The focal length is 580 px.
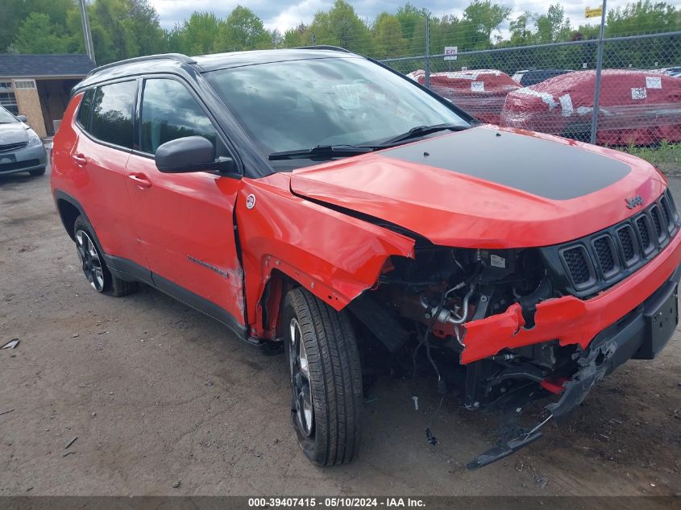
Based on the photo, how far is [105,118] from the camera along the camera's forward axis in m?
4.42

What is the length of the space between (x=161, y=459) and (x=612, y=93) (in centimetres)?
931

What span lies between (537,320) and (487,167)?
2.64 feet

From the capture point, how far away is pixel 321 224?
248 centimetres

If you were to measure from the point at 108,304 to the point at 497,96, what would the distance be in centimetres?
899

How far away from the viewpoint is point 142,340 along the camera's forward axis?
4.35 m

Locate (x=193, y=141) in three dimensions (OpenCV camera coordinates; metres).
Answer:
(-0.74, -0.57, 2.92)

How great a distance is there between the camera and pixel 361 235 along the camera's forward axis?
2.31 m

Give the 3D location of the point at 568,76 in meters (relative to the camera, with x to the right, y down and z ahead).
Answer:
(4.01, -3.13, 10.20)

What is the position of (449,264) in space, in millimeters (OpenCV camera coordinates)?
(457, 41, 2438)

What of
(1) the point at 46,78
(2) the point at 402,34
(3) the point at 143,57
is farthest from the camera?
(1) the point at 46,78

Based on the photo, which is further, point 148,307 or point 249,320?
point 148,307

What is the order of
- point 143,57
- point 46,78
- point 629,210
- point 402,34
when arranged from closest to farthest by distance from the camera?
point 629,210 < point 143,57 < point 402,34 < point 46,78

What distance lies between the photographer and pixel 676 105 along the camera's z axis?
9.43 meters

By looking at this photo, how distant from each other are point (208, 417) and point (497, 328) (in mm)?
1901

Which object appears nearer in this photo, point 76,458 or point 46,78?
point 76,458

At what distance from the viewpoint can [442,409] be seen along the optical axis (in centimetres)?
323

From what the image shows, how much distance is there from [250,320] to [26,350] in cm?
220

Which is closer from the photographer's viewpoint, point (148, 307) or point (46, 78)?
point (148, 307)

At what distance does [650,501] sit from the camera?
2.47m

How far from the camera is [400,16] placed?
2311 inches

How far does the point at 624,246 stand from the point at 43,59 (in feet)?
107

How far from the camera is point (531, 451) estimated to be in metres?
2.84
